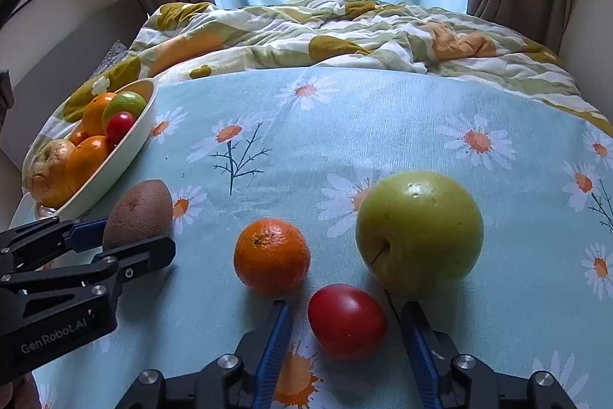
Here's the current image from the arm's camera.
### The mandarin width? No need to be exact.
Around 3 cm

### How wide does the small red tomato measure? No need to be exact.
Around 3 cm

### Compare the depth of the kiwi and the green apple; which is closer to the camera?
The green apple

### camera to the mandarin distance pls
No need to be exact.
Around 11 cm

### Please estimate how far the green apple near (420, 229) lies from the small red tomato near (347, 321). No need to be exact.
Around 4 cm

